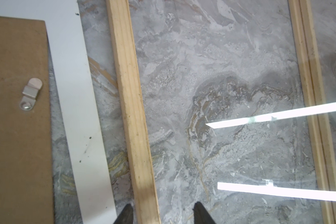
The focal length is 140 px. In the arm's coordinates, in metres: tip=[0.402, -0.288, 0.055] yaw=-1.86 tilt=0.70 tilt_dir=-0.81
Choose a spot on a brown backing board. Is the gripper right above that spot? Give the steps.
Brown backing board: pixel (4, 130)
Spot straight below the gripper: (151, 200)
Offset right in the image ≈ -0.099 m
Offset up in the image ≈ 0.050 m
Image right, in the arm's axes = (cos(yaw), sin(yaw)) = (cos(-1.86), sin(-1.86)) = (-0.285, -0.958)
Image up, in the arm's axes = (-sin(yaw), cos(yaw)) = (0.958, -0.285)
Move = offset right * image right + offset up * image up = -0.099 * (-0.285, -0.958) + 0.050 * (0.958, -0.285) = (0.076, 0.081) m
Goal = tip + move = (0.402, -0.288) + (0.076, 0.081) = (0.478, -0.207) m
Length of the move = sqrt(0.076^2 + 0.081^2) = 0.111 m
Lined up (within 0.02 m)? 0.111 >= 0.02, so no
